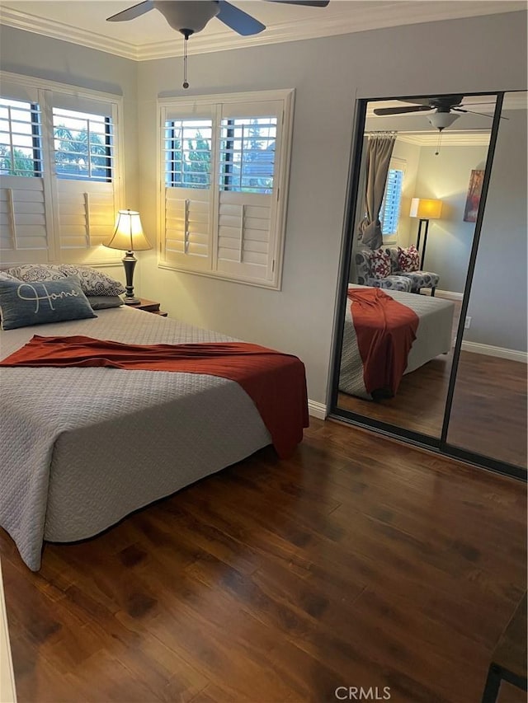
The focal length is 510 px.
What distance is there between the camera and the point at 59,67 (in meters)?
3.84

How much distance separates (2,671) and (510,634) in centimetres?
115

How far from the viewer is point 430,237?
10.4 ft

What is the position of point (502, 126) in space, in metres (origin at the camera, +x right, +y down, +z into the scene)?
(1.30, -1.22, 2.77)

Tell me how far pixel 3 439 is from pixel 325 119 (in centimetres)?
271

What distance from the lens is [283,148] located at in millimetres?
3586

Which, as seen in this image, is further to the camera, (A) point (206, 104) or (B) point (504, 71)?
(A) point (206, 104)

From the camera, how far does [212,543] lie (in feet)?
7.77

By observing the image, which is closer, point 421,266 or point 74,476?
point 74,476

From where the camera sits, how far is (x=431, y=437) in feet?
11.2

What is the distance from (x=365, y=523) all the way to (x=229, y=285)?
7.46ft

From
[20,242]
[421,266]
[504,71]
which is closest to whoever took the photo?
[504,71]

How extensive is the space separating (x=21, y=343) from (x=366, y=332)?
2269 millimetres

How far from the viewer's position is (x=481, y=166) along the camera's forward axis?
2.89 meters

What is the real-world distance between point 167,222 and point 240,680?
3.66 m

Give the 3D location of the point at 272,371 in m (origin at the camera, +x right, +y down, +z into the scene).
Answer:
(0.05, 0.12, 2.97)

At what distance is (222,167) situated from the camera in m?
3.98

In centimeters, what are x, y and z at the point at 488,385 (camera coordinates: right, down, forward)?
(141, 21, 321)

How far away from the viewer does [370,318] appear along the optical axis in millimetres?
3639

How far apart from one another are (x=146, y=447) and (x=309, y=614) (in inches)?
39.6

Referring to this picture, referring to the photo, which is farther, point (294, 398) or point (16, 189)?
point (16, 189)

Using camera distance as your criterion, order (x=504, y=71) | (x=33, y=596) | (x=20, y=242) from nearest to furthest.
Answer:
1. (x=33, y=596)
2. (x=504, y=71)
3. (x=20, y=242)

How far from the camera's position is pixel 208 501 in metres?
2.69
